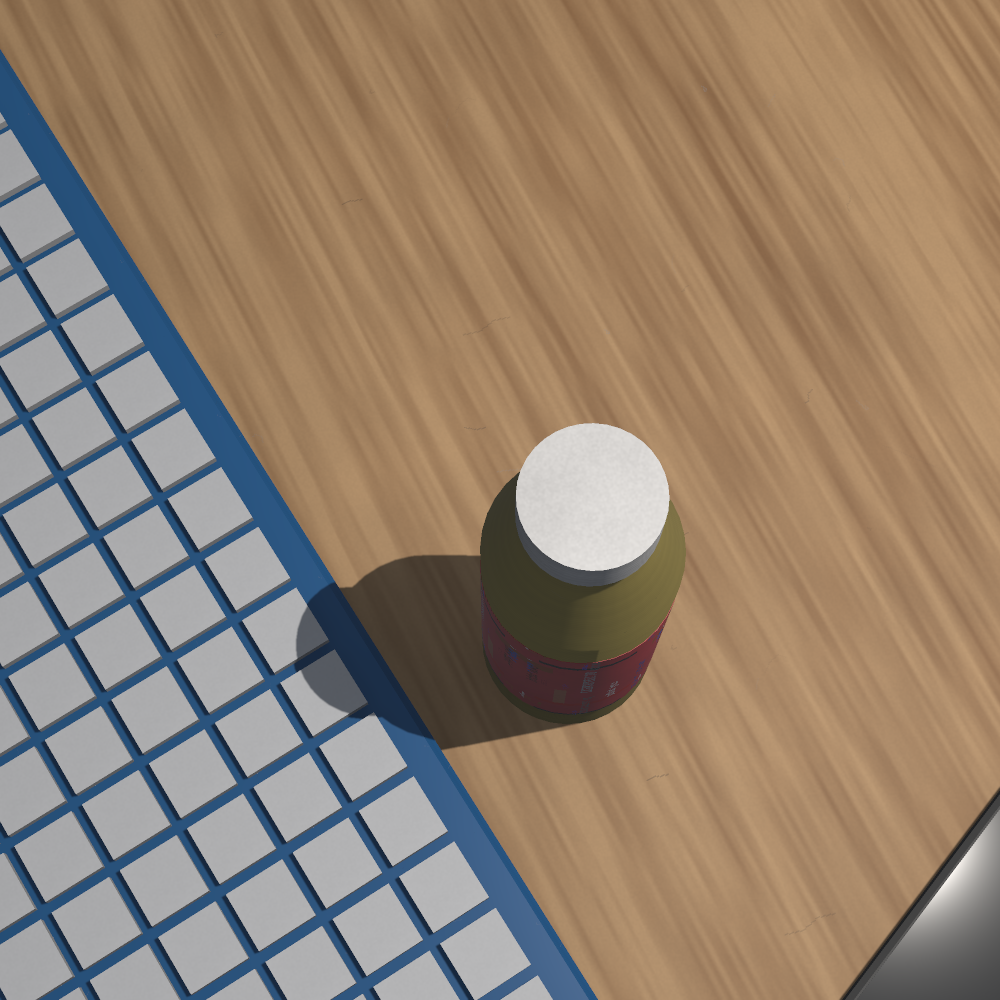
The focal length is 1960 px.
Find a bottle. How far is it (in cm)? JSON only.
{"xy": [579, 573], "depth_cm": 38.2}
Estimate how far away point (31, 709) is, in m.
0.49
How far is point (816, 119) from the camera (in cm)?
55.6
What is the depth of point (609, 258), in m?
0.54
